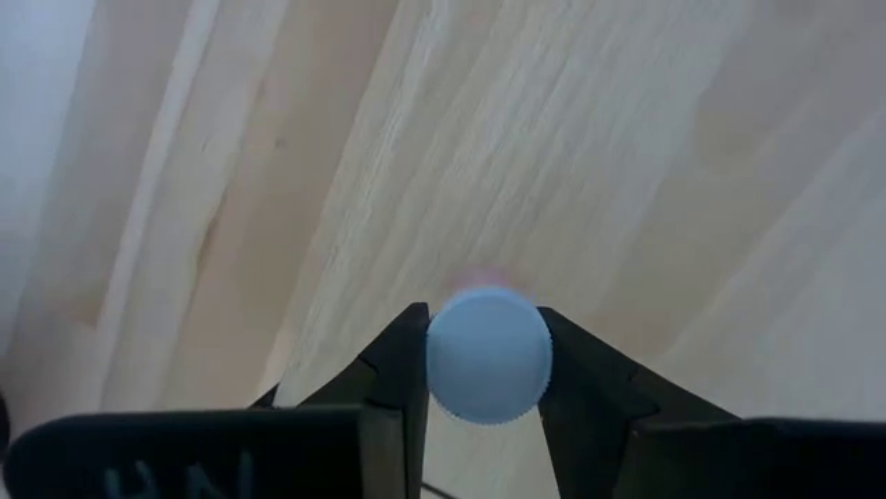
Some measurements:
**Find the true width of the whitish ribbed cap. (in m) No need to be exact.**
0.03

